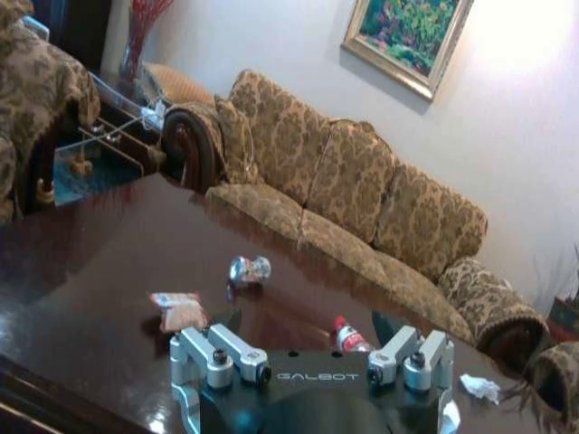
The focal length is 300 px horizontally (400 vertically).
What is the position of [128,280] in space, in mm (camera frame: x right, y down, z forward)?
(-333, 93, 585)

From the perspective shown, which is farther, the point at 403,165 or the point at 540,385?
the point at 403,165

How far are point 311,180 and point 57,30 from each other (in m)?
1.885

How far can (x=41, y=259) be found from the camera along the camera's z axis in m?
0.519

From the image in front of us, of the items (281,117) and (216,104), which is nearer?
(216,104)

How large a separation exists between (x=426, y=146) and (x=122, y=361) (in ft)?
7.906

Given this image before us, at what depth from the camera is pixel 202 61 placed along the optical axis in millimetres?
2345

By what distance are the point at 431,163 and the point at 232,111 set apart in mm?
1625

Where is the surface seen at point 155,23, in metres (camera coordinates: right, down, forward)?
(-1.111, -1.170, 2.322)

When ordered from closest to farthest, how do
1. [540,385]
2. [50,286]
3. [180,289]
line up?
[50,286] < [180,289] < [540,385]

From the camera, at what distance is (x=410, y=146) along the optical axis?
2.370 meters

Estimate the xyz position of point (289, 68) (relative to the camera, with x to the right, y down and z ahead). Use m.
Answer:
(-0.036, -0.894, 2.320)

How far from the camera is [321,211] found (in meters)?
2.099

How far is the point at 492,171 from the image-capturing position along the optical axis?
2.352 m

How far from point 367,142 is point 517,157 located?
124.6 centimetres

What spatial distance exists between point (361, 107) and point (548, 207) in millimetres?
1639

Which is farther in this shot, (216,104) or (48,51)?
(216,104)

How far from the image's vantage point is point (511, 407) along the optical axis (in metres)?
0.937

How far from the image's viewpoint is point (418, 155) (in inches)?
93.59

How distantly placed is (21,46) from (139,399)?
3.805 ft

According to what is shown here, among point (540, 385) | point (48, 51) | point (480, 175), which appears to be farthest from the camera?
point (480, 175)

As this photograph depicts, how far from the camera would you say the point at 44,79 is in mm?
1016

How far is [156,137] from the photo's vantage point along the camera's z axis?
1.606 m
